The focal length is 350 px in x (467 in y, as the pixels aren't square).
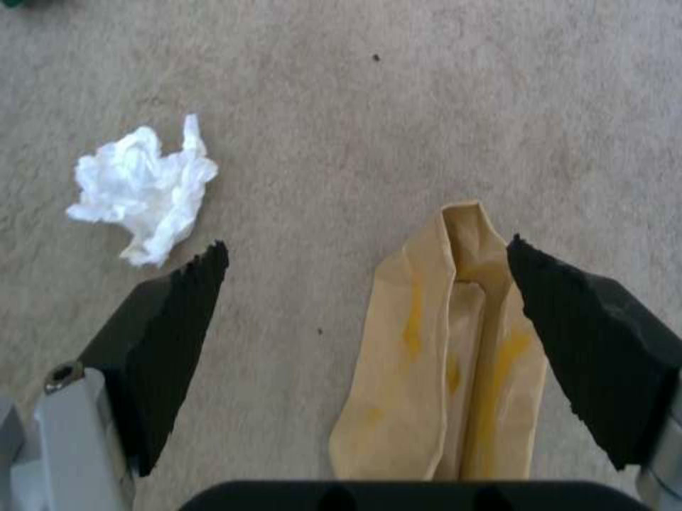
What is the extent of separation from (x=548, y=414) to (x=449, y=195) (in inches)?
6.37

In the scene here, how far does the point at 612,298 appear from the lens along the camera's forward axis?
86 millimetres

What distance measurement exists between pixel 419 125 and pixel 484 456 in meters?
0.216

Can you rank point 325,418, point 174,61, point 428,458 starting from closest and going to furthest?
point 428,458
point 325,418
point 174,61

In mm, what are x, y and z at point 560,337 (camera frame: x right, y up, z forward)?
(63, -18, 99)

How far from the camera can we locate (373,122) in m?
0.319

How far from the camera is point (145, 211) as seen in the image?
10.13 inches

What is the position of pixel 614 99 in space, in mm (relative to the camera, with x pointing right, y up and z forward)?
(285, 121, 356)

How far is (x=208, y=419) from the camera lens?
0.843 feet

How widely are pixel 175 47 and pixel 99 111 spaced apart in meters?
0.077

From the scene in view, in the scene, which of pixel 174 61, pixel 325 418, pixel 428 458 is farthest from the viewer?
pixel 174 61

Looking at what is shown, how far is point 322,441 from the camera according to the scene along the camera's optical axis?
26.3cm

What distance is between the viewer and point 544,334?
0.347ft

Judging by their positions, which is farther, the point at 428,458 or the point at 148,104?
the point at 148,104

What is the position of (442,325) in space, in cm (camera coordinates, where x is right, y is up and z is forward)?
(6.5, -3.4, 22.2)

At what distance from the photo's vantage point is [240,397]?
26.2 cm

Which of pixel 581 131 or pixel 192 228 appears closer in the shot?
pixel 192 228

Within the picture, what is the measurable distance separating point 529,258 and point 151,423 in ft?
0.371

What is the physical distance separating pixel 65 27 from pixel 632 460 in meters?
0.422

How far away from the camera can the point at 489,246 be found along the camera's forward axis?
0.790ft

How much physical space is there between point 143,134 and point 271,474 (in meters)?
0.222

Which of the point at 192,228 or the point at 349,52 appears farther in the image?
the point at 349,52

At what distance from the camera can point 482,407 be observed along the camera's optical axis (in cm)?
23.1
